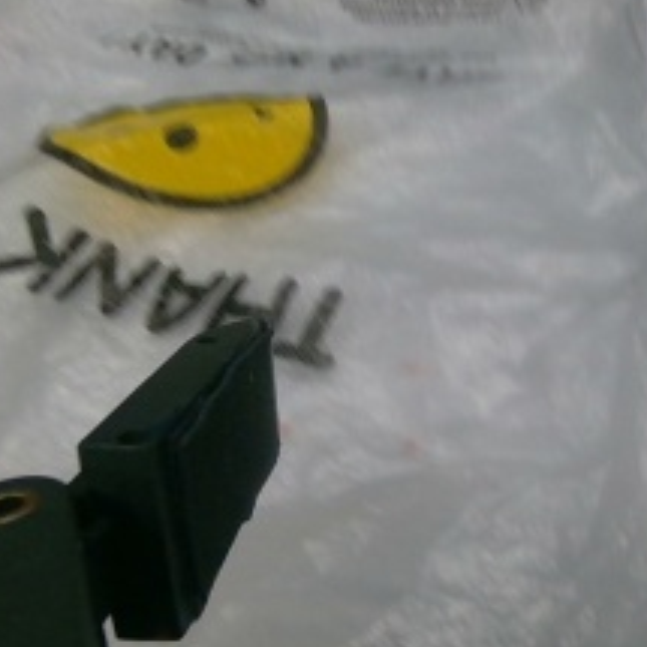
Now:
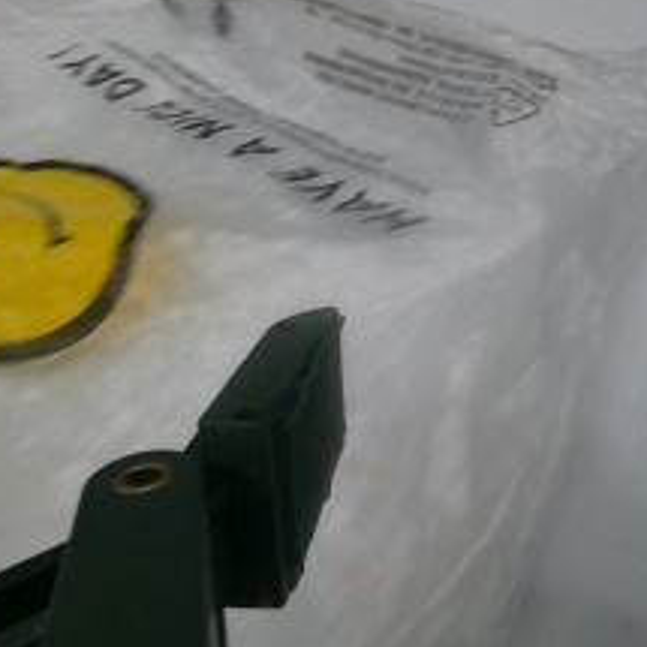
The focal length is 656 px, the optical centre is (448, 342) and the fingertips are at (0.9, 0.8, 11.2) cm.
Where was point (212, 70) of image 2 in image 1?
[258, 32]
